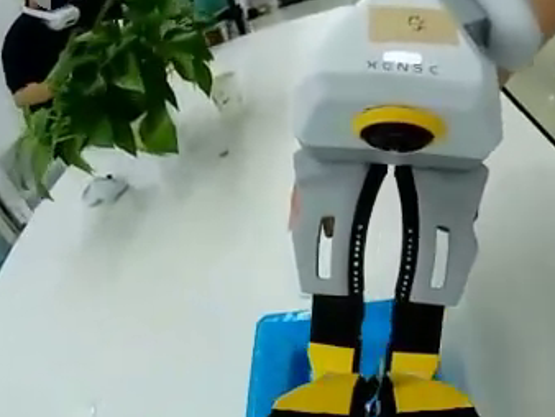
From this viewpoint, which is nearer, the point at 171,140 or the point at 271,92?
the point at 171,140

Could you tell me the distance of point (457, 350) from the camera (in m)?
0.217

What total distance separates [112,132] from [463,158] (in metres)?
0.449

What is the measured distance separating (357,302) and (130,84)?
15.29 inches

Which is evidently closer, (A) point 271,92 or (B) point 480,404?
(B) point 480,404

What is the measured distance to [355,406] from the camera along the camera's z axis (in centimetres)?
8.5

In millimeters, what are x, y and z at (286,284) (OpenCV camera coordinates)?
(7, 74, 333)

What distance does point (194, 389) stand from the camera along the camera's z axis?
0.280m

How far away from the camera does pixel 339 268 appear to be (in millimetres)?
147

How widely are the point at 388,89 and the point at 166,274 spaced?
38.6 cm

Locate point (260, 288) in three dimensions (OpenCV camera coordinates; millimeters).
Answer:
(-19, 79, 341)

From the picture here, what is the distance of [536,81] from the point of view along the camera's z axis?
5.871ft

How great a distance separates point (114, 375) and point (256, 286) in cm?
19.9

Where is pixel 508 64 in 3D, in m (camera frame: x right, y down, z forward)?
(0.076, -0.052, 0.092)

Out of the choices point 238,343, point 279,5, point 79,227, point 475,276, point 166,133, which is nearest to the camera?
point 475,276

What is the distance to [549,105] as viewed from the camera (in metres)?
1.543

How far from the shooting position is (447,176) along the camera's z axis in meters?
0.135

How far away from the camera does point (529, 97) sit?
1.674 metres

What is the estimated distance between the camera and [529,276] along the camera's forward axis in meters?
0.231

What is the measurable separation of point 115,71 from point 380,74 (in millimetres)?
433

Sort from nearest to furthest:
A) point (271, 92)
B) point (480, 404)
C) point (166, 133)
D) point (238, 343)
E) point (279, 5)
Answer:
1. point (480, 404)
2. point (238, 343)
3. point (166, 133)
4. point (271, 92)
5. point (279, 5)

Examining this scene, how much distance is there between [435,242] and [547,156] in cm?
32.1

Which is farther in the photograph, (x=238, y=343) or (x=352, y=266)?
(x=238, y=343)
